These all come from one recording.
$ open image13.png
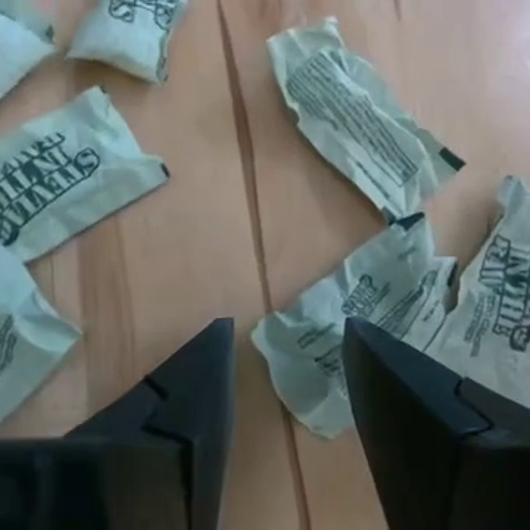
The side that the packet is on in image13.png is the right.
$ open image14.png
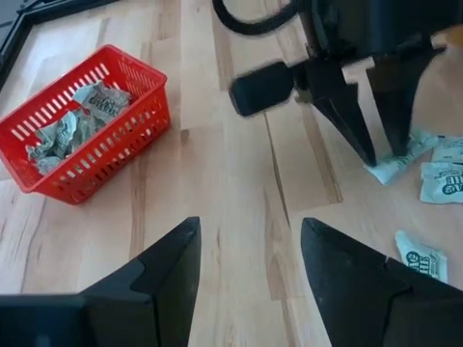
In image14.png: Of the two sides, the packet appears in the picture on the right.
